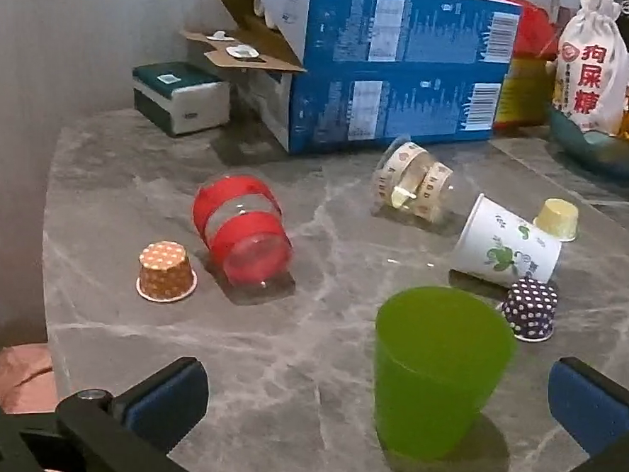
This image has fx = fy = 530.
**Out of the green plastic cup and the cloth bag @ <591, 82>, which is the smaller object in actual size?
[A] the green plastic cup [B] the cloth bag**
A

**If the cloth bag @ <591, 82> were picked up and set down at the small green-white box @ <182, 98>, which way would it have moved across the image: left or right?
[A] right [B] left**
B

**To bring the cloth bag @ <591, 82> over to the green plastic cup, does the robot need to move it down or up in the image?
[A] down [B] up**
A

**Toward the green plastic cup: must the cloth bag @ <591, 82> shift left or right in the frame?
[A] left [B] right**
A

